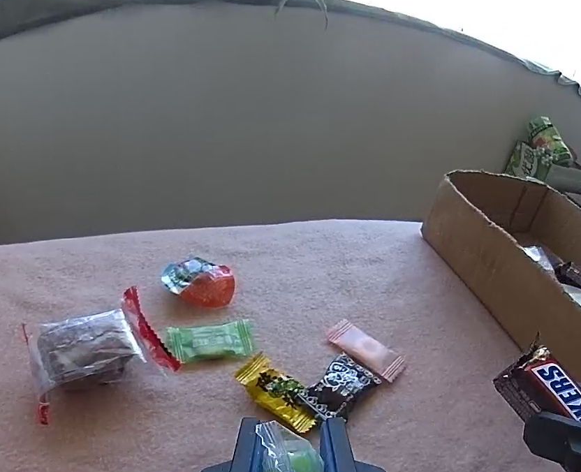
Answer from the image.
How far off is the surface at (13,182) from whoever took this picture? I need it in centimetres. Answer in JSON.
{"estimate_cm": 60.0}
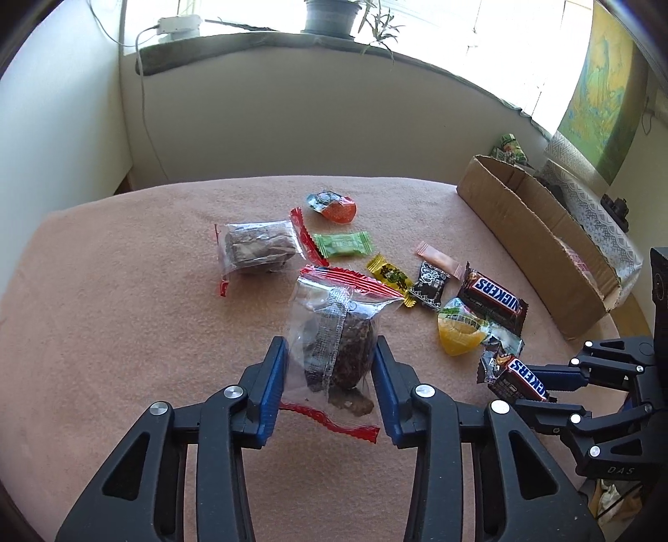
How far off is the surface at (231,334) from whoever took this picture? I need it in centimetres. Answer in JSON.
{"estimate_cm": 14.8}
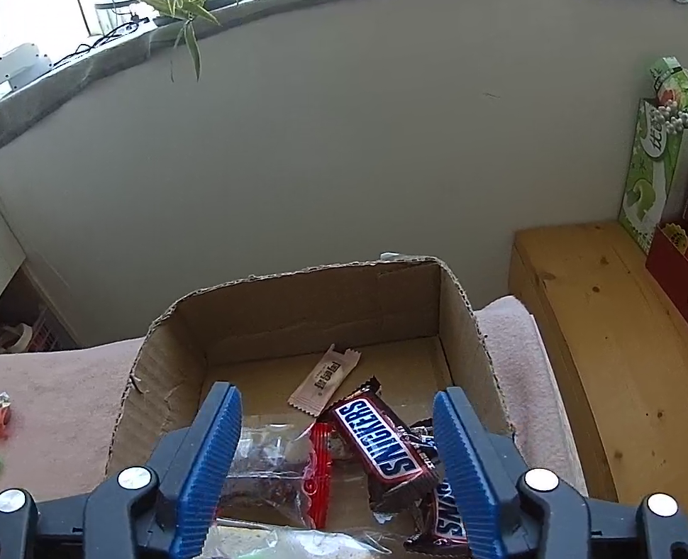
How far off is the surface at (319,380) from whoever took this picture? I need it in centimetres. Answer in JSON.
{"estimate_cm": 25.2}
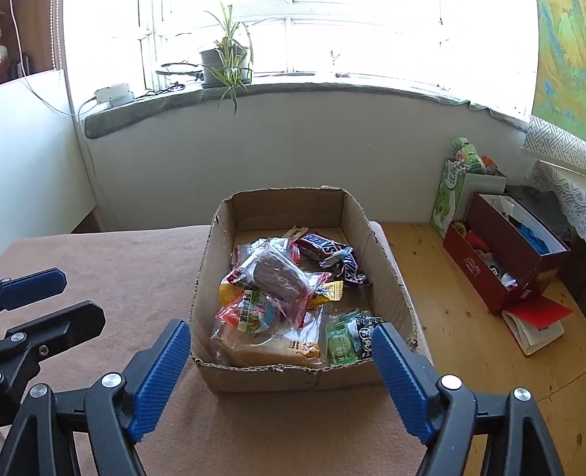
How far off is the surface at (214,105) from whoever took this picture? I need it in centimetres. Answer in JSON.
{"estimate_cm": 66.8}
